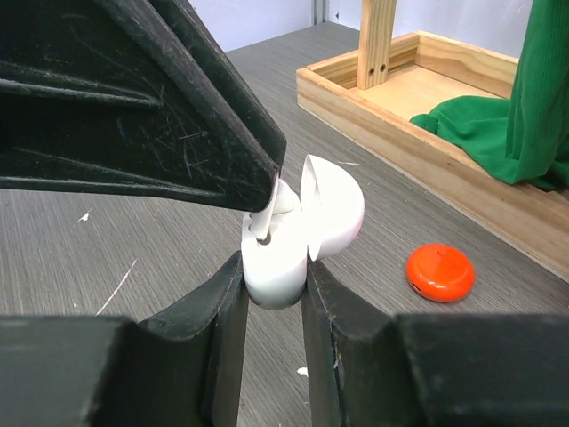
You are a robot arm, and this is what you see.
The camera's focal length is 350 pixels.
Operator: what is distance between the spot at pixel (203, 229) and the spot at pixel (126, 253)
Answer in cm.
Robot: 7.4 centimetres
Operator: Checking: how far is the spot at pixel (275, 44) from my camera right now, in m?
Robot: 0.694 metres
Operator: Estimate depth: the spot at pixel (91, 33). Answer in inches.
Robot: 2.8 inches
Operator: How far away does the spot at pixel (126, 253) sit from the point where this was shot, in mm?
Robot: 325 millimetres
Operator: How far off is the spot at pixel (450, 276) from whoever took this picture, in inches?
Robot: 10.2 inches
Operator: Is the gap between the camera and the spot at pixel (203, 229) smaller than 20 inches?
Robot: Yes
